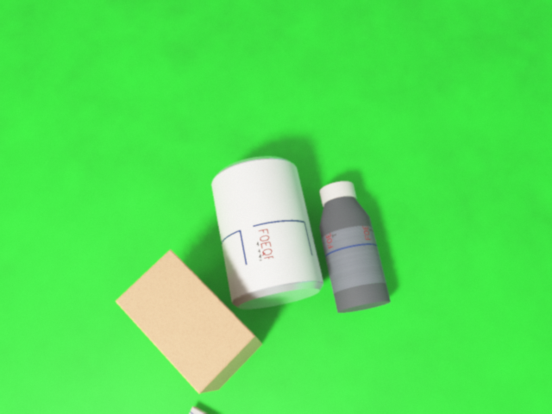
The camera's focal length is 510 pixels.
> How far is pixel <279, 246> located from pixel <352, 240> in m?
0.066 metres
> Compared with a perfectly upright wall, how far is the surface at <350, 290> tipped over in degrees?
61 deg
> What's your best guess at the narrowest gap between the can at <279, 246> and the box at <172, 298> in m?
0.005 metres
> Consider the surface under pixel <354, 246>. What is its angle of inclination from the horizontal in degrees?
1 deg
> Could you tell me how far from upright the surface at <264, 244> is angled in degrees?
85 deg
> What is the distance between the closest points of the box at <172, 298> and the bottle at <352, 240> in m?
0.066 metres
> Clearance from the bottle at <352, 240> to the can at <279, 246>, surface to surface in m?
0.010 metres
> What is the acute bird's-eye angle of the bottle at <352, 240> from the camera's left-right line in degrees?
80 deg
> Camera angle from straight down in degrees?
19 deg
